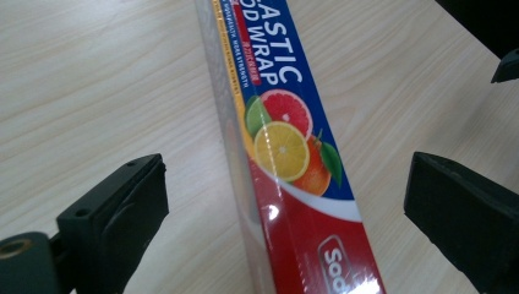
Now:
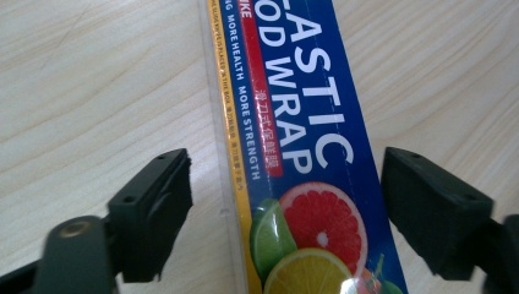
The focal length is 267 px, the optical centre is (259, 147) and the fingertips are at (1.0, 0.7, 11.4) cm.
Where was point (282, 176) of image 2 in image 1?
[261, 85]
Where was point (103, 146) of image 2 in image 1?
[135, 99]
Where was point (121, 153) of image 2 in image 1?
[148, 104]
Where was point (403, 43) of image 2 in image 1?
[341, 35]
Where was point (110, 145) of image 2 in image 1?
[140, 98]
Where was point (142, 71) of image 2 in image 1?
[160, 52]
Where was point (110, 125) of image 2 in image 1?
[140, 86]
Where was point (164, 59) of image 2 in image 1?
[175, 44]
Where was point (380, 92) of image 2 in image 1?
[327, 66]
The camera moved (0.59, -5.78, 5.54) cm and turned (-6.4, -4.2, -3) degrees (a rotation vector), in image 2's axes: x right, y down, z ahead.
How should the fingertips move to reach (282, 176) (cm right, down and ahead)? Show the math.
In image 1: (261, 85)
Lens distortion: small
Corrected for the turn = (261, 85) rotated by (6.4, 4.2, 3) degrees = (285, 53)
Disparity in y = 53 − 176 = -123 px
Pixels from centre = 53 − 147 = -94 px
Depth = (focal length × move down − pixels from centre × move ahead) / disparity = (267 × (-5.78) − (-94) × 5.54) / (-123) = (-1543.26 − (-520.76)) / (-123) = -1022.5 / (-123) = 8.3 cm
Right of the camera = (x − centre x) × depth / focal length = (282 − 259) × 8.3 / 267 = 0.7 cm
Down from the camera = (y − centre y) × depth / focal length = (176 − 147) × 8.3 / 267 = 0.9 cm
Offset = (right, down, depth) − fingertips = (0.7, 0.9, 8.3) − (1.0, 0.7, 11.4) = (-0.3, 0.2, -3.1) cm
Between the fingers? maybe
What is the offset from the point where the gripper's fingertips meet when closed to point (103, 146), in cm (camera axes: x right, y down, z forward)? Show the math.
In image 1: (135, 99)
Lens distortion: small
Corrected for the turn = (135, 99) rotated by (6.4, 4.2, 3) degrees = (158, 63)
Disparity in y = 63 − 146 = -83 px
Pixels from centre = 63 − 147 = -84 px
Depth = (focal length × move down − pixels from centre × move ahead) / disparity = (267 × (-5.78) − (-84) × 5.54) / (-83) = (-1543.26 − (-465.36)) / (-83) = -1077.9 / (-83) = 13.0 cm
Right of the camera = (x − centre x) × depth / focal length = (103 − 259) × 13.0 / 267 = -7.6 cm
Down from the camera = (y − centre y) × depth / focal length = (146 − 147) × 13.0 / 267 = 0.0 cm
Offset = (right, down, depth) − fingertips = (-7.6, 0.0, 13.0) − (1.0, 0.7, 11.4) = (-8.6, -0.7, 1.6) cm
Between the fingers? no
